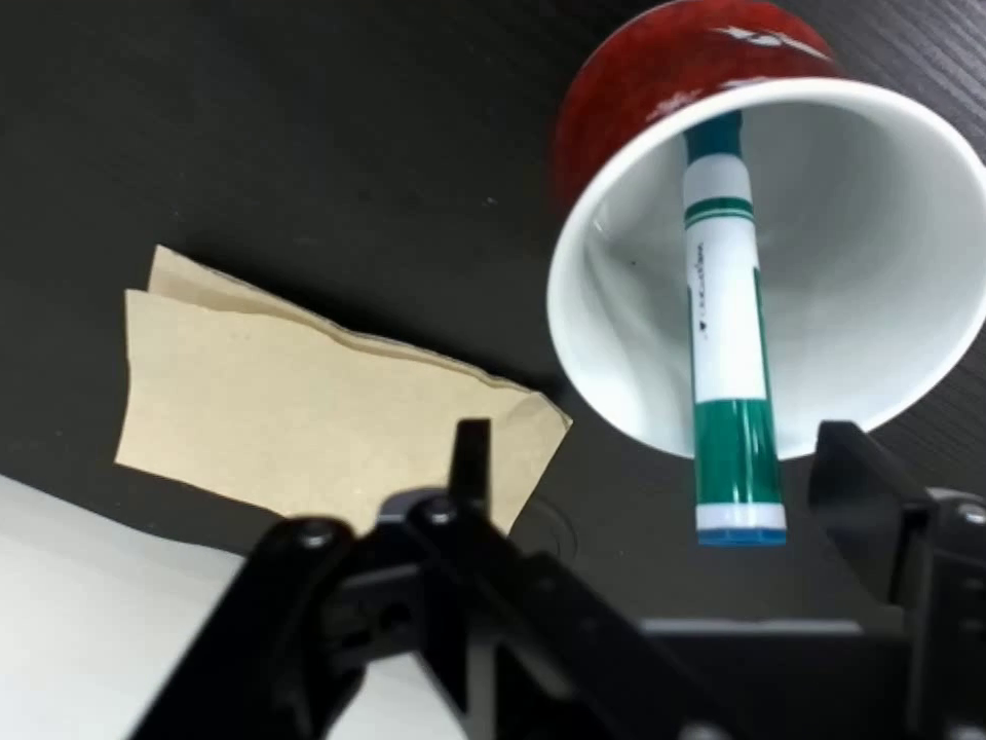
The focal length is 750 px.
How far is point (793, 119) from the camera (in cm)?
22.0
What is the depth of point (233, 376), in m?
0.29
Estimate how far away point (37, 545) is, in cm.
41.8
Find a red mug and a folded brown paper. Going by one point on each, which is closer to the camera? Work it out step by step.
Red mug: pixel (685, 66), depth: about 16.2 cm
Folded brown paper: pixel (310, 402), depth: about 29.2 cm
Compare the depths: 16.2 < 29.2
Closer to the camera: red mug
